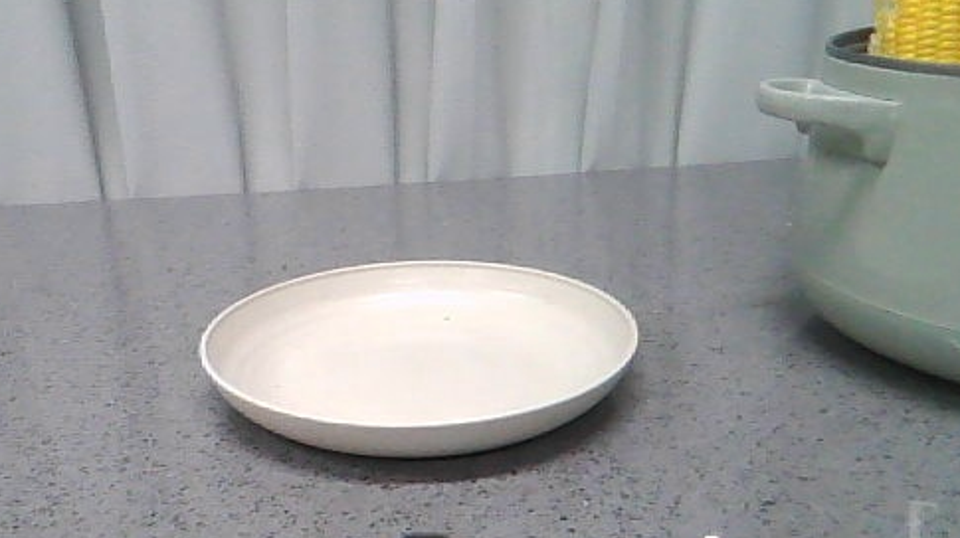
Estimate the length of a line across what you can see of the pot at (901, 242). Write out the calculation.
Actual span ≈ 12.3 cm
Endpoints: (901, 60), (901, 360)
Span in pixels = 360 - 60 = 300 px
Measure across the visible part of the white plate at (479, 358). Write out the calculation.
Actual span ≈ 18.7 cm
Endpoints: (202, 358), (630, 358)
Span in pixels = 630 - 202 = 428 px
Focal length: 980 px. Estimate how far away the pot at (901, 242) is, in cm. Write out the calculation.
Distance from the camera = focal length * actual span / span in pixels = 980 * 12.3 / 300 = 40.2 cm
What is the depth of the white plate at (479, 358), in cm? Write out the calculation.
Distance from the camera = focal length * actual span / span in pixels = 980 * 18.7 / 428 = 42.8 cm
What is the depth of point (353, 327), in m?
0.50
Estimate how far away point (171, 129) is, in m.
0.82
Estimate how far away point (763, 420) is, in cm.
41.2
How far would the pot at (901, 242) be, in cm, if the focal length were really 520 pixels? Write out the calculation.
Distance from the camera = focal length * actual span / span in pixels = 520 * 12.3 / 300 = 21.3 cm
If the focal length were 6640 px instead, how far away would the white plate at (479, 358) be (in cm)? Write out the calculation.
Distance from the camera = focal length * actual span / span in pixels = 6640 * 18.7 / 428 = 290.1 cm
